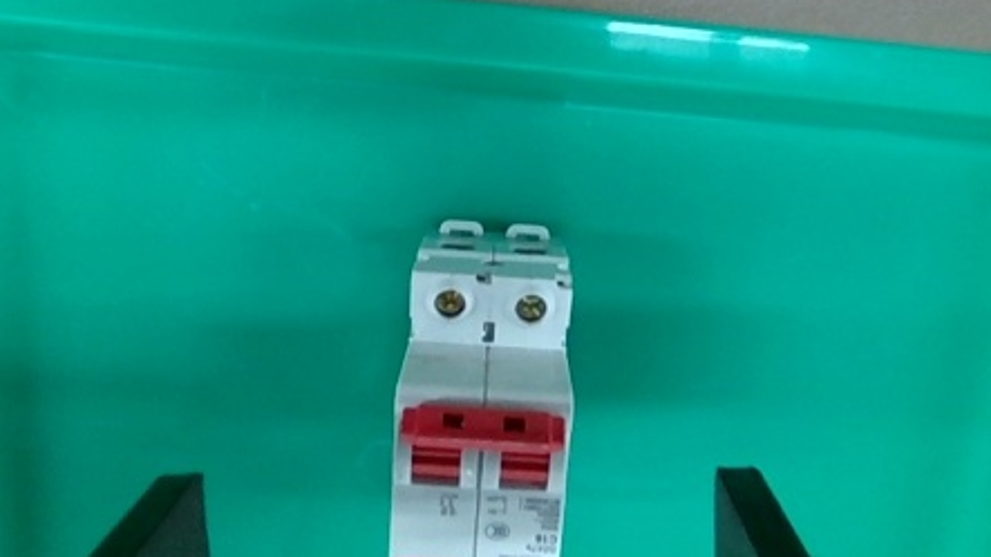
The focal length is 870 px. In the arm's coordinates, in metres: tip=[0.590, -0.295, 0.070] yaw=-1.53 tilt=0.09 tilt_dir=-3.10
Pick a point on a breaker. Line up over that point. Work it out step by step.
Breaker: pixel (484, 417)
Going straight down, the gripper lands at: (463, 461)
Offset right in the picture ≈ 0.004 m
Offset up in the picture ≈ 0.011 m
Picture right, in the arm's axes = (cos(yaw), sin(yaw)) = (cos(-1.53), sin(-1.53)) = (0.041, -0.999)
Picture up, in the arm's axes = (-sin(yaw), cos(yaw)) = (0.999, 0.041)
Move = offset right * picture right + offset up * picture up = 0.004 * (0.041, -0.999) + 0.011 * (0.999, 0.041) = (0.011, -0.004) m
Goal = tip + move = (0.590, -0.295) + (0.011, -0.004) = (0.601, -0.299) m
Length of the move = sqrt(0.011^2 + (-0.004)^2) = 0.012 m
Lined up before the move (within 0.02 m)? 0.012 < 0.02, so yes
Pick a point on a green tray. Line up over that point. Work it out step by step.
Green tray: pixel (913, 303)
Going straight down, the gripper lands at: (463, 461)
Offset right in the picture ≈ 0.119 m
Offset up in the picture ≈ 0.008 m
Picture right, in the arm's axes = (cos(yaw), sin(yaw)) = (cos(-1.53), sin(-1.53)) = (0.041, -0.999)
Picture up, in the arm's axes = (-sin(yaw), cos(yaw)) = (0.999, 0.041)
Move = offset right * picture right + offset up * picture up = 0.119 * (0.041, -0.999) + 0.008 * (0.999, 0.041) = (0.013, -0.119) m
Goal = tip + move = (0.590, -0.295) + (0.013, -0.119) = (0.603, -0.414) m
Length of the move = sqrt(0.013^2 + (-0.119)^2) = 0.120 m
Lined up before the move (within 0.02 m)? 0.120 >= 0.02, so no
